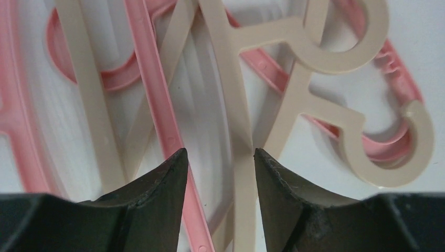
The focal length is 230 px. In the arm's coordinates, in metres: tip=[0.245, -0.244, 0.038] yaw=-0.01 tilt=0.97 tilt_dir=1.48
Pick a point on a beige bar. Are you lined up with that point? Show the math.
Beige bar: at (234, 76)
Going straight down, the gripper lands at: (217, 152)
Offset right in the image: about 0.011 m
Offset up in the image: about 0.056 m
Image right, in the arm's axes = (cos(yaw), sin(yaw)) = (cos(-0.01), sin(-0.01)) = (1.000, -0.010)
Image up, in the arm's axes = (-sin(yaw), cos(yaw)) = (0.010, 1.000)
Move = offset right * image right + offset up * image up = 0.011 * (1.000, -0.010) + 0.056 * (0.010, 1.000) = (0.012, 0.056) m
Goal = tip + move = (0.245, -0.244) + (0.012, 0.056) = (0.257, -0.188) m
Distance to move = sqrt(0.012^2 + 0.056^2) = 0.057 m
Lined up (within 0.02 m)? 0.057 >= 0.02, so no
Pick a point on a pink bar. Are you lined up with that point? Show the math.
Pink bar: at (152, 79)
Going straight down, the gripper lands at: (217, 152)
Offset right in the image: about -0.050 m
Offset up in the image: about 0.055 m
Image right, in the arm's axes = (cos(yaw), sin(yaw)) = (cos(-0.01), sin(-0.01)) = (1.000, -0.010)
Image up, in the arm's axes = (-sin(yaw), cos(yaw)) = (0.010, 1.000)
Move = offset right * image right + offset up * image up = -0.050 * (1.000, -0.010) + 0.055 * (0.010, 1.000) = (-0.049, 0.056) m
Goal = tip + move = (0.245, -0.244) + (-0.049, 0.056) = (0.196, -0.188) m
Distance to move = sqrt((-0.049)^2 + 0.056^2) = 0.074 m
Lined up (within 0.02 m)? 0.074 >= 0.02, so no
